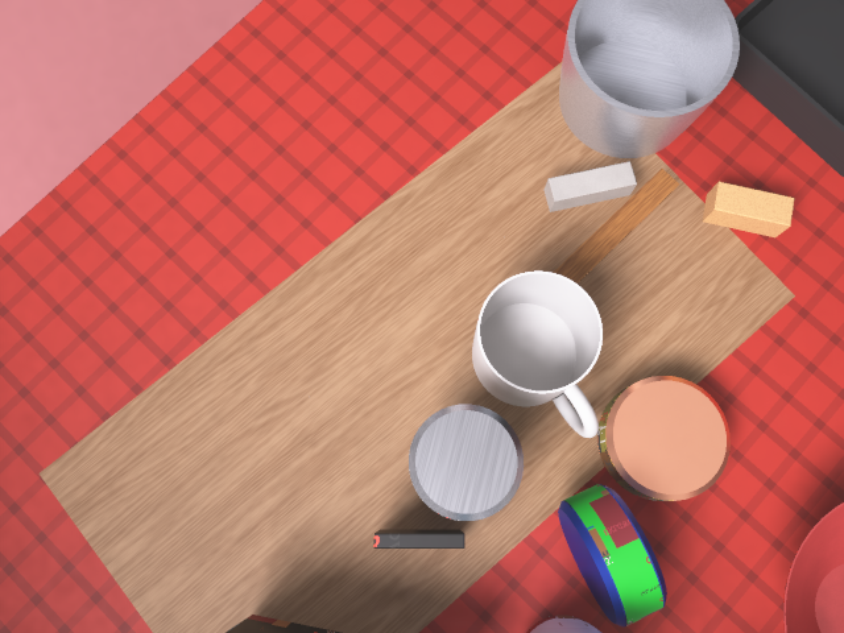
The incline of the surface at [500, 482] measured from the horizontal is 0 deg.
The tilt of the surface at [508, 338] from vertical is 90 deg.
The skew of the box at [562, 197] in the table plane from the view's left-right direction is 12 deg.
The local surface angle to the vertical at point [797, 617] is 39 deg.
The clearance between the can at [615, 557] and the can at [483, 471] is 37 mm.
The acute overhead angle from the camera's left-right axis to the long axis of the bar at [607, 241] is 44 deg.
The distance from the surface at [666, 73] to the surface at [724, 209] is 129 mm.
